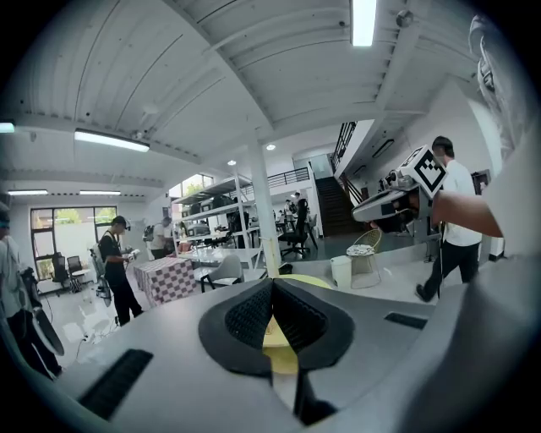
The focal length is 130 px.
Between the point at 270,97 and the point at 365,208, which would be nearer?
the point at 365,208

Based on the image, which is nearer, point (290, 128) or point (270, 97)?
point (270, 97)

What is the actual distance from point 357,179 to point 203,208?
22.014 feet

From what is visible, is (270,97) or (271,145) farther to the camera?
(271,145)

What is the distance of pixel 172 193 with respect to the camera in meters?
5.39

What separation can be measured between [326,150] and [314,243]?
6791mm

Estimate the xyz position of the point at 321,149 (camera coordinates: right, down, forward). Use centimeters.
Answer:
(315.6, -418.1, 719.5)

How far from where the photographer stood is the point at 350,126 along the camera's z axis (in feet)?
10.60

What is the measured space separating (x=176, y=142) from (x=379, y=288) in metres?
4.15

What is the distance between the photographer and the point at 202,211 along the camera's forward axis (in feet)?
7.63

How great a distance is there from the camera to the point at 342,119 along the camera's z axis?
5.817 feet

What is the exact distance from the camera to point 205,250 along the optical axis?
2743mm

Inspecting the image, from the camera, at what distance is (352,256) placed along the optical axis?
1.58 m

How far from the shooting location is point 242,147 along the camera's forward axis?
251.3cm

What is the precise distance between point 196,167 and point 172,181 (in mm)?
1152

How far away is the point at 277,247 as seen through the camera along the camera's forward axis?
7.506 ft

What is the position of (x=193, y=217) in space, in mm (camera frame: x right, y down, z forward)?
(-1515, 41, 2249)
